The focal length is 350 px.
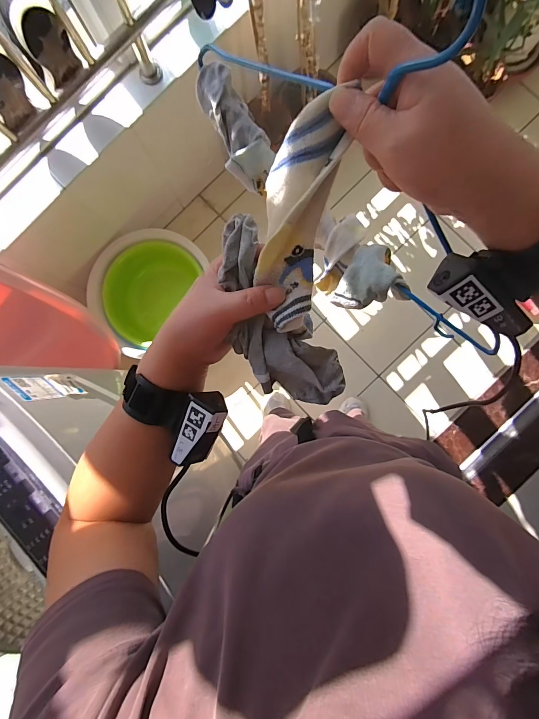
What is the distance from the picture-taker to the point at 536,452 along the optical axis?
1.239 meters

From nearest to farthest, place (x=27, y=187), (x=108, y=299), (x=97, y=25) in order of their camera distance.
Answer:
(x=97, y=25)
(x=27, y=187)
(x=108, y=299)

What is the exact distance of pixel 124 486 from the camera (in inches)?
12.85

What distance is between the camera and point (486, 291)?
221 mm

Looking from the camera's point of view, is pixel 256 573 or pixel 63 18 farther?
pixel 63 18

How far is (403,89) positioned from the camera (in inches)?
7.44

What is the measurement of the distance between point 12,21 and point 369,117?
885mm

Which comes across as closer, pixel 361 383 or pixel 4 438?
pixel 4 438

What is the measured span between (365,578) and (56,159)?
1222mm

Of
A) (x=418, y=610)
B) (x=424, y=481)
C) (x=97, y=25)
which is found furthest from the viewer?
(x=97, y=25)

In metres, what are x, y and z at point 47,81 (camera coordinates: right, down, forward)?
(-0.512, -0.641, 0.797)

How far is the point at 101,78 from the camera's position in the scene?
92.6cm

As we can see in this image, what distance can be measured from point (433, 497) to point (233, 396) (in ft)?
3.838

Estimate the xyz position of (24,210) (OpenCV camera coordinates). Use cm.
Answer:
(-68.9, -41.7, 97.1)

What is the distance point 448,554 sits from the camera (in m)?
0.208

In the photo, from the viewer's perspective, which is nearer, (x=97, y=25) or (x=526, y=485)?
(x=97, y=25)

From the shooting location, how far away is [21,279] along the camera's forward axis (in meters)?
0.852

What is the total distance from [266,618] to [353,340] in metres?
1.246

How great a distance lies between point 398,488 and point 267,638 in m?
0.132

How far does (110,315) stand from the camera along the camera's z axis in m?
1.274

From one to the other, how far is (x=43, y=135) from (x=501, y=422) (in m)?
1.769

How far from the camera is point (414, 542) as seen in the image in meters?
0.222

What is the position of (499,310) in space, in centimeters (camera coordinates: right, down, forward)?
(15.2, -3.2, 22.8)
